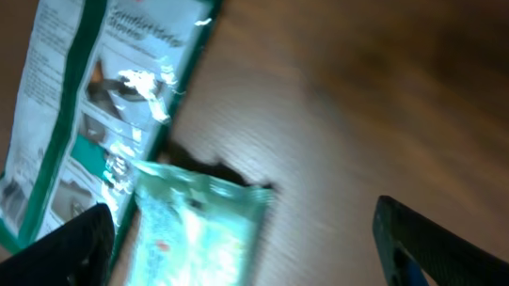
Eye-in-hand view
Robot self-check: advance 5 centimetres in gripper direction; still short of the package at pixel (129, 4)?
Yes.
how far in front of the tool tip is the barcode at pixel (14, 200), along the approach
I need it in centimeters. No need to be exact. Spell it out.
Twelve centimetres.
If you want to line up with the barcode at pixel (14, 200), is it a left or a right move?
Left.
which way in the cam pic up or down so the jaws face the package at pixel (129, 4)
Up.
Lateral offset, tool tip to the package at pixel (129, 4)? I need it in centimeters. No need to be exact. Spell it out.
Left by seven centimetres.
